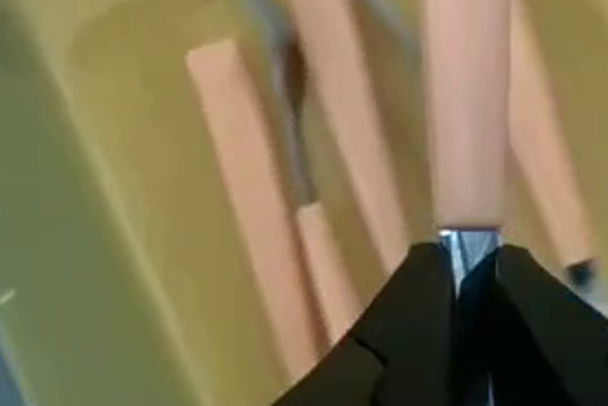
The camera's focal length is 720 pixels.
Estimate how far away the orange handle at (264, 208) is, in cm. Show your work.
True span ≈ 1.7 cm
Opposite edges: (237, 217), (287, 201)
Apparent span = √((287 - 237)² + (217 - 201)²) = 52 px
Distance = focal length × true span / apparent span = 720 × 1.7 / 52 = 23.5 cm
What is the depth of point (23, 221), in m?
0.218
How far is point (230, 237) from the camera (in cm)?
24.3
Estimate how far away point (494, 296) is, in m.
0.093
